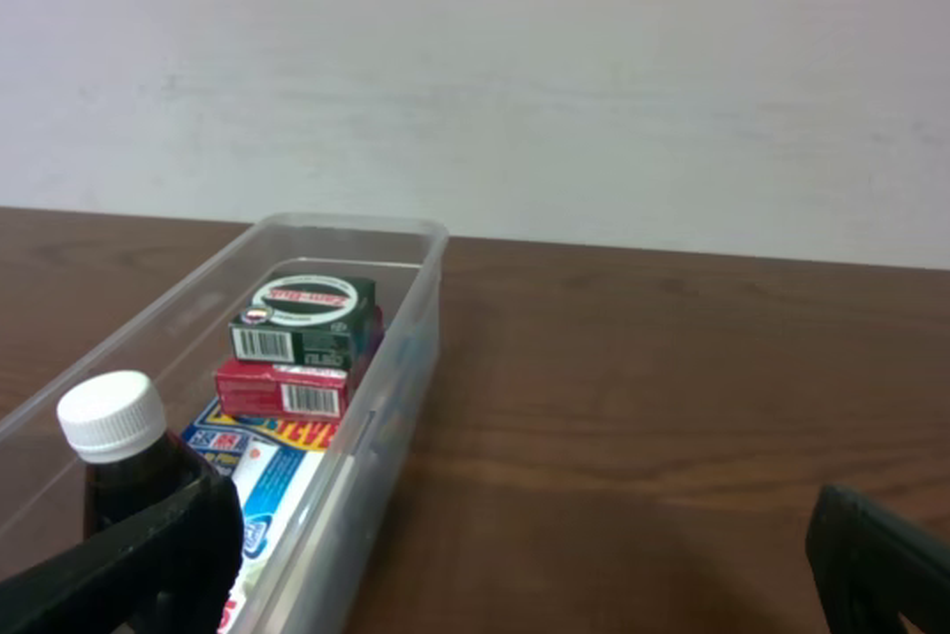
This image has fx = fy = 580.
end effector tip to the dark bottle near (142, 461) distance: 17.4 centimeters
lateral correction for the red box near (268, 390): left by 13.7 centimeters
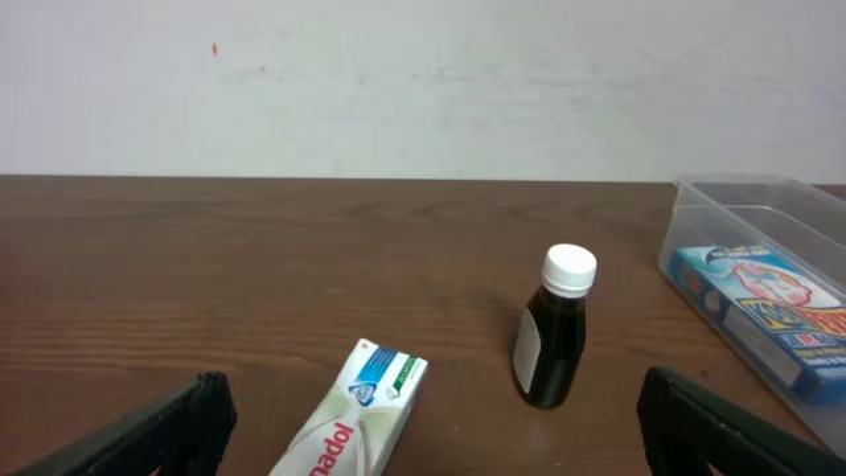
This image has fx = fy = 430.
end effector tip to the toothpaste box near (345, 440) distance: 16.4 centimeters
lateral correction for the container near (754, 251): right by 26.3 centimeters
